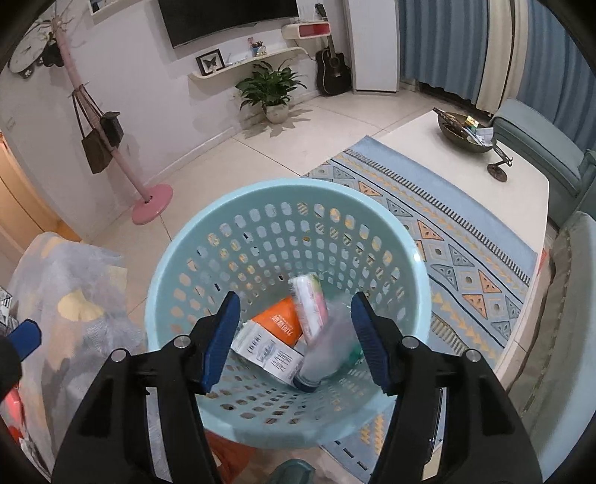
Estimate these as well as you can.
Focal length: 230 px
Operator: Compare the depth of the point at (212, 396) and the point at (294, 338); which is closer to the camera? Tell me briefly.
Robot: The point at (212, 396), I think.
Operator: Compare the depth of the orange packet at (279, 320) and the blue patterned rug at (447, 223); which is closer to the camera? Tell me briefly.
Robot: The orange packet, I think.
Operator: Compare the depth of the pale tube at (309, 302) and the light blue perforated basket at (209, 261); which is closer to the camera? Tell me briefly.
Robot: The light blue perforated basket, I think.
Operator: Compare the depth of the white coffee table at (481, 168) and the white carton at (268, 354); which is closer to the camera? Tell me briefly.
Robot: The white carton, I think.
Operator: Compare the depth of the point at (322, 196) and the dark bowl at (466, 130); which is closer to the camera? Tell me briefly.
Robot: The point at (322, 196), I think.
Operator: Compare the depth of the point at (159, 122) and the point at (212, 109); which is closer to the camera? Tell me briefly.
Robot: The point at (159, 122), I think.
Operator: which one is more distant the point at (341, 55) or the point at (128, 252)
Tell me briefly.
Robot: The point at (341, 55), I'd say.
